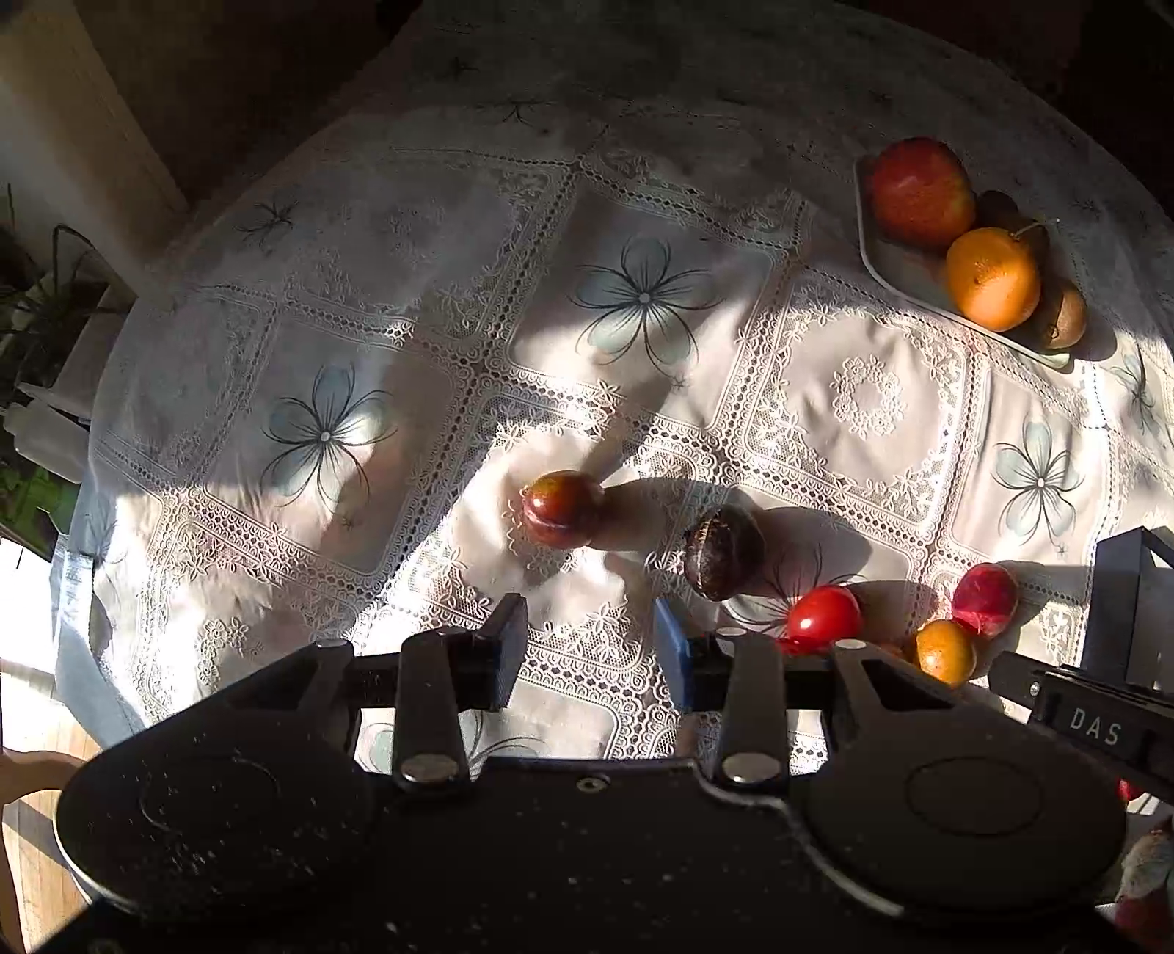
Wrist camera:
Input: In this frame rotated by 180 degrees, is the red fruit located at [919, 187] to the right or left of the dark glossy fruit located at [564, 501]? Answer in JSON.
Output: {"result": "left"}
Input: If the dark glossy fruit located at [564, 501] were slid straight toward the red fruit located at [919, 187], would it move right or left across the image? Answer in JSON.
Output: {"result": "right"}
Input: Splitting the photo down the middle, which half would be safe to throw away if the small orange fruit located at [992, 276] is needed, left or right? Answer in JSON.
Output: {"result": "left"}
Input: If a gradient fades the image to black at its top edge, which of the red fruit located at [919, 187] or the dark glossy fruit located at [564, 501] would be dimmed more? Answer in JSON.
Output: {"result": "the red fruit"}
